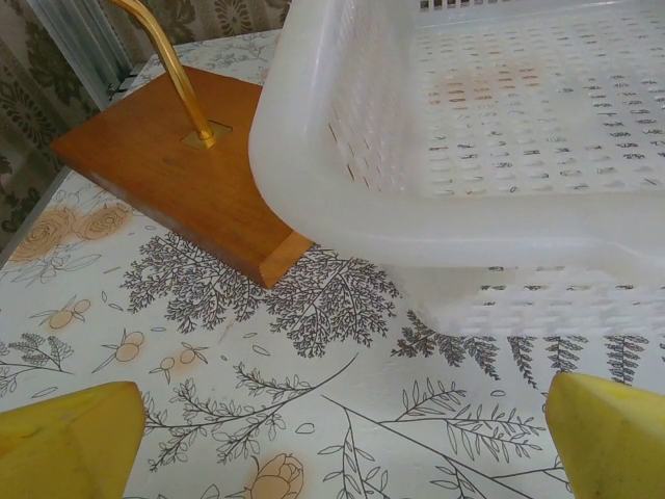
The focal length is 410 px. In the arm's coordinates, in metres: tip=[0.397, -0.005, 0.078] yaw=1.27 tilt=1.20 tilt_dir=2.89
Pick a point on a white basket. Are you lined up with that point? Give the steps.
White basket: at (434, 135)
Going straight down, the gripper lands at: (368, 468)
Error right in the picture: about 0.051 m
Error up in the picture: about 0.172 m
Picture right, in the arm's axes = (cos(yaw), sin(yaw)) = (cos(1.27), sin(1.27)) = (0.296, 0.955)
Picture up, in the arm's axes = (-sin(yaw), cos(yaw)) = (-0.955, 0.296)
Move = error right * picture right + error up * picture up = 0.051 * (0.296, 0.955) + 0.172 * (-0.955, 0.296) = (-0.149, 0.100) m
Goal = tip + move = (0.397, -0.005) + (-0.149, 0.100) = (0.248, 0.095) m
Distance to move = sqrt((-0.149)^2 + 0.100^2) = 0.179 m
Lined up (within 0.02 m)? 0.179 >= 0.02, so no
